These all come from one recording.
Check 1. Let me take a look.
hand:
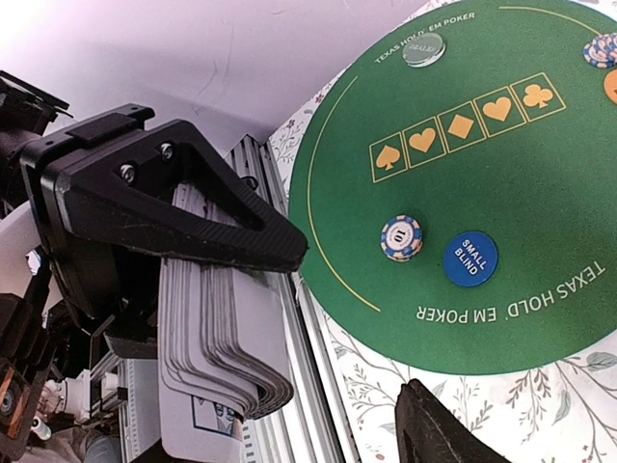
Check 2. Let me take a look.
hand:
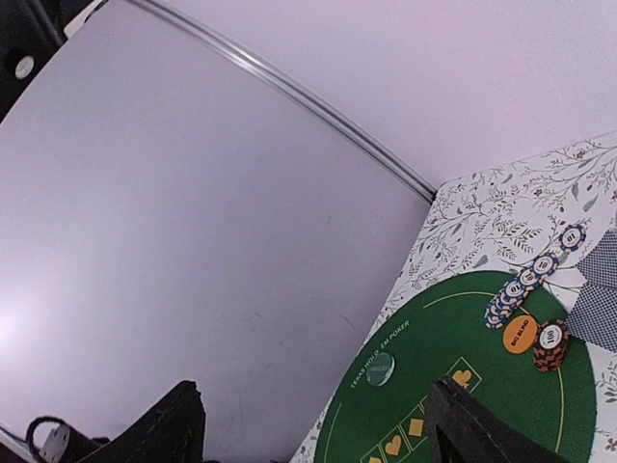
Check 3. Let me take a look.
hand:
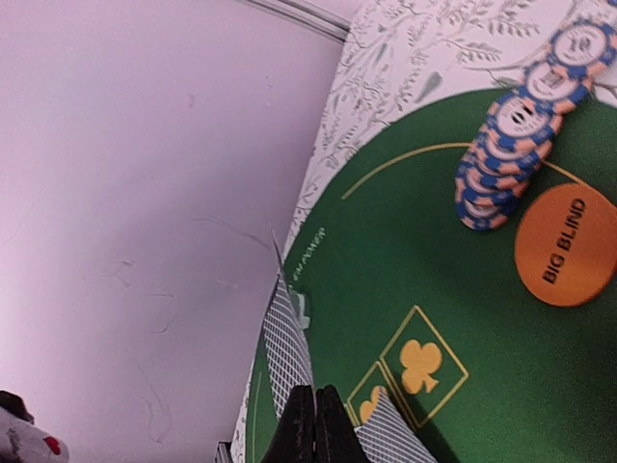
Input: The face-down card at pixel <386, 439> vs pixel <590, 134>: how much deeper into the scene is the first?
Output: Approximately 0.054 m
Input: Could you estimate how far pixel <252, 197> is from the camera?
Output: Approximately 0.465 m
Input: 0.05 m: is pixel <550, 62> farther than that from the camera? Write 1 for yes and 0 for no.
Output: 1
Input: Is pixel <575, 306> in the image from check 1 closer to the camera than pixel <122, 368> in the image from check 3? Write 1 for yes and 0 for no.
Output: 1
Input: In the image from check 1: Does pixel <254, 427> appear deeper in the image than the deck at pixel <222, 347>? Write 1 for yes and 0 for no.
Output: 1
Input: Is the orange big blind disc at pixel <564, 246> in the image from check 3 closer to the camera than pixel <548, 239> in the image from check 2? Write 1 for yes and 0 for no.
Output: 1
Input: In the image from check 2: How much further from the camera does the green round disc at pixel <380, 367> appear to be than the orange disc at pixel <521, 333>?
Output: Approximately 0.196 m
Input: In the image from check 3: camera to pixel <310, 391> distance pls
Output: Approximately 0.086 m
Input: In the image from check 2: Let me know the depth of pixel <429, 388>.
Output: Approximately 0.403 m
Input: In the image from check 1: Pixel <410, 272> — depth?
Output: Approximately 0.291 m
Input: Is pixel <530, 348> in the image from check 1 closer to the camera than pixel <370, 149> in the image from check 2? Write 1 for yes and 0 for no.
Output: 1
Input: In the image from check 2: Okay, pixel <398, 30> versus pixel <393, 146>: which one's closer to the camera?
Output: Pixel <398, 30>
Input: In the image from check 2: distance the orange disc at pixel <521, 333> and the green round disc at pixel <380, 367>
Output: Approximately 0.261 m
